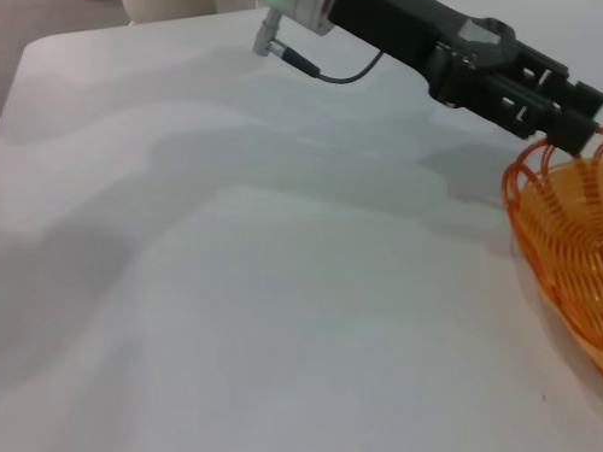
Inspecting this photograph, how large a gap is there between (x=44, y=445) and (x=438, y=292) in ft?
0.622

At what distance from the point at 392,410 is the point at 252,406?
0.192ft

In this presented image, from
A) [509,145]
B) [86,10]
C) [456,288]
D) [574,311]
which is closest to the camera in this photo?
[574,311]

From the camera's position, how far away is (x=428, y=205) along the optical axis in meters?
0.418

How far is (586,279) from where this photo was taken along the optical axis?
0.347m

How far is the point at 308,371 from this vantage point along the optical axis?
32.3cm

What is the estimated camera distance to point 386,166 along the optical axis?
45.5 cm

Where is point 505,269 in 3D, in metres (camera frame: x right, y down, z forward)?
(0.103, 0.022, 0.369)

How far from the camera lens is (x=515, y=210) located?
0.353m

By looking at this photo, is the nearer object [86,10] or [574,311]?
[574,311]

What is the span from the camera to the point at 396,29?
363 millimetres

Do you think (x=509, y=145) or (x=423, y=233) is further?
(x=509, y=145)

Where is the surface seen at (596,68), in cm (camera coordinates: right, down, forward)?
(21.8, -11.7, 54.3)

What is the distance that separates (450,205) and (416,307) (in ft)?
0.290

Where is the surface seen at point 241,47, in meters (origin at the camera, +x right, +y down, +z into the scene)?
(-0.052, -0.155, 0.631)

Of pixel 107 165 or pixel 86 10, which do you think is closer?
pixel 107 165

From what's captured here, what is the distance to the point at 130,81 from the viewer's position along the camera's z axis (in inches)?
23.14

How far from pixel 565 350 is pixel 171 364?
0.572 feet

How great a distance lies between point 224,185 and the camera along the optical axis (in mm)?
452

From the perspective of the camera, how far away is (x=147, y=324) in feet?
1.165

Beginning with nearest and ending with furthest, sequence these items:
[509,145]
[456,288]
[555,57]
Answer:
[456,288]
[509,145]
[555,57]

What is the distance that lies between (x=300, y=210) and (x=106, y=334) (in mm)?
133

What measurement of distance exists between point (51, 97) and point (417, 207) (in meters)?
0.319
